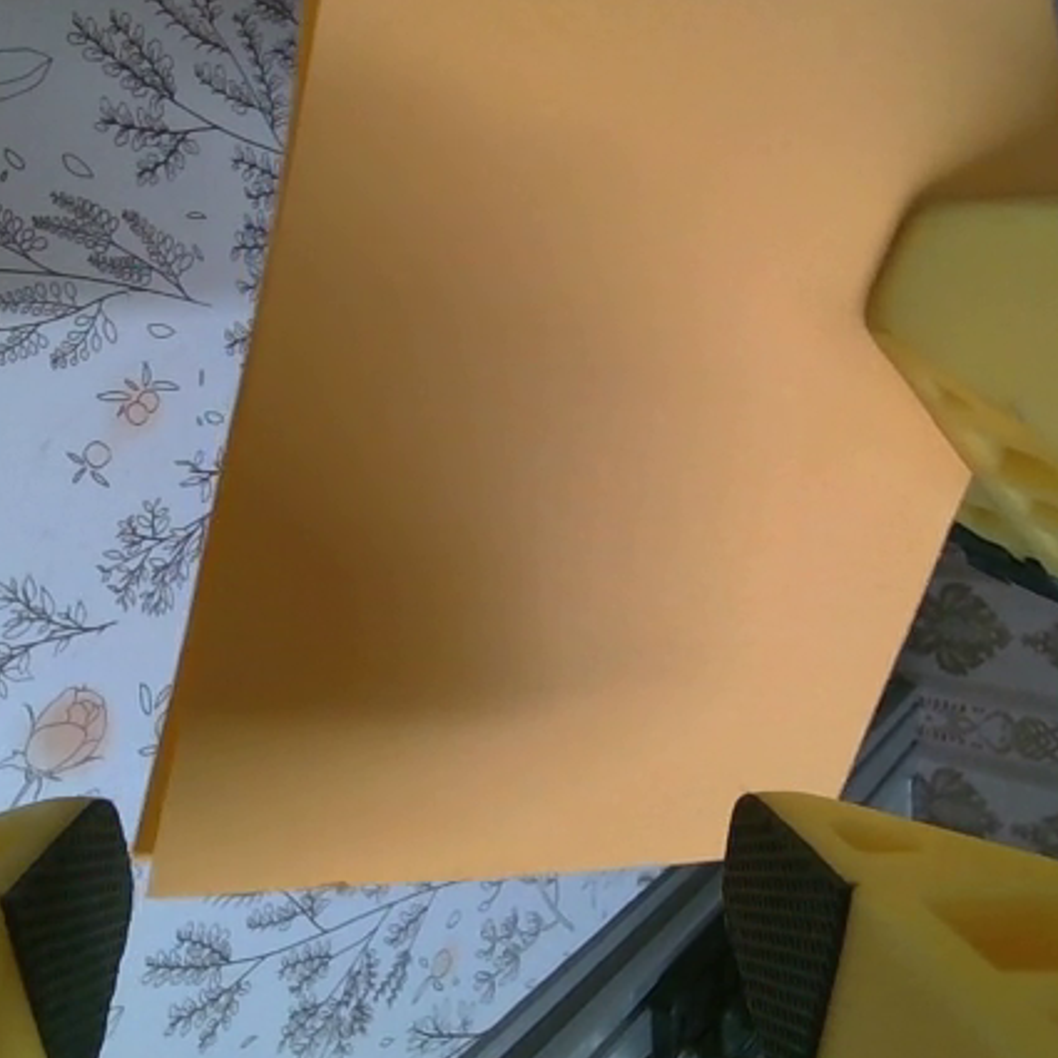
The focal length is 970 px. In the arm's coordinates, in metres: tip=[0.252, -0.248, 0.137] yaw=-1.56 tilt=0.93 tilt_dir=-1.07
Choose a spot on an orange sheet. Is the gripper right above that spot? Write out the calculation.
Orange sheet: pixel (588, 494)
Where the gripper would land: (352, 813)
Error right in the image ≈ 0.019 m
Error up in the image ≈ 0.033 m
Image right, in the arm's axes = (cos(yaw), sin(yaw)) = (cos(-1.56), sin(-1.56)) = (0.011, -1.000)
Image up, in the arm's axes = (-sin(yaw), cos(yaw)) = (1.000, 0.011)
Move = error right × image right + error up × image up = 0.019 × (0.011, -1.000) + 0.033 × (1.000, 0.011) = (0.033, -0.019) m
Target = tip + move = (0.252, -0.248) + (0.033, -0.019) = (0.285, -0.267) m
Distance to move = √(0.033² + (-0.019)²) = 0.038 m
Lined up (within 0.02 m)? 0.038 ≥ 0.02, so no
